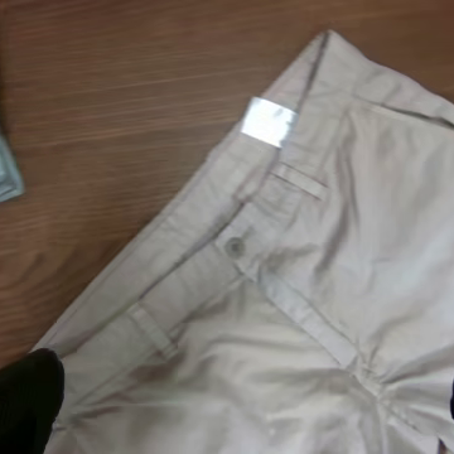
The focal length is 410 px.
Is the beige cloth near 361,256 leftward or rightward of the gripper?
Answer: right
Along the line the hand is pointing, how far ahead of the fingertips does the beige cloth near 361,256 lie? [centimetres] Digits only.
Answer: 27.7
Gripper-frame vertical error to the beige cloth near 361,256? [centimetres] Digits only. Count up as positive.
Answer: -12.8
